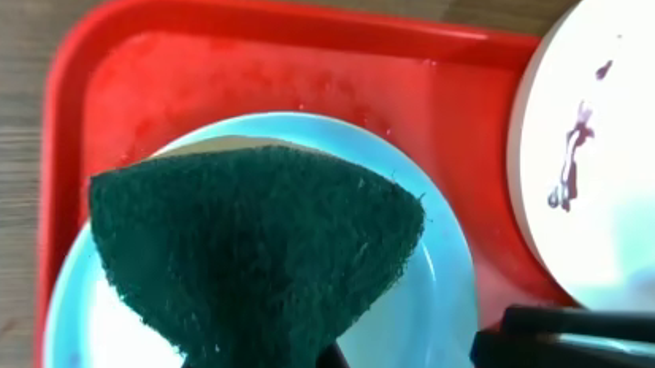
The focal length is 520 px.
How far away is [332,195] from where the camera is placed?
7.9cm

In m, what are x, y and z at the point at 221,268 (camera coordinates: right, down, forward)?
(-0.015, 0.012, 0.071)

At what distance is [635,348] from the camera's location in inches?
8.31

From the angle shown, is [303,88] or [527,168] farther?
[527,168]

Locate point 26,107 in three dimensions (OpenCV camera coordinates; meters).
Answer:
(-0.118, -0.030, 0.188)

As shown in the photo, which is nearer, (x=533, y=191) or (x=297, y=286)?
(x=297, y=286)

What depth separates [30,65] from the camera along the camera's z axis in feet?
0.617

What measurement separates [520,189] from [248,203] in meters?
0.212

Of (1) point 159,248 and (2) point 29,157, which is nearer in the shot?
(1) point 159,248

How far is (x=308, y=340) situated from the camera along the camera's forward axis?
0.239 ft

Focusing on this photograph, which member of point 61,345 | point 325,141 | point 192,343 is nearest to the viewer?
point 192,343

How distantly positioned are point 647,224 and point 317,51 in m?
0.217

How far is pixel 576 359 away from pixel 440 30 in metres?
0.146

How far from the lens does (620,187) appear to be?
0.303 m

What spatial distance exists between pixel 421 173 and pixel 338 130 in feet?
0.138

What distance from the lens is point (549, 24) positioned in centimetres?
29.1

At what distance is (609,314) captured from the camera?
21.8 cm

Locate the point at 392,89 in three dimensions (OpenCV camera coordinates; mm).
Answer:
(30, -45, 250)

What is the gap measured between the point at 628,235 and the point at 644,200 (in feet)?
0.074

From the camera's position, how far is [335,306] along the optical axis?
3.02 inches

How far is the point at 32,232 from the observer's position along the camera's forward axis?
0.623ft

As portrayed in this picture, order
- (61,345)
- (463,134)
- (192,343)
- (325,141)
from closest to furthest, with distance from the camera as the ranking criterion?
1. (192,343)
2. (61,345)
3. (325,141)
4. (463,134)

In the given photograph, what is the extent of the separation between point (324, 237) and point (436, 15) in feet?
0.704
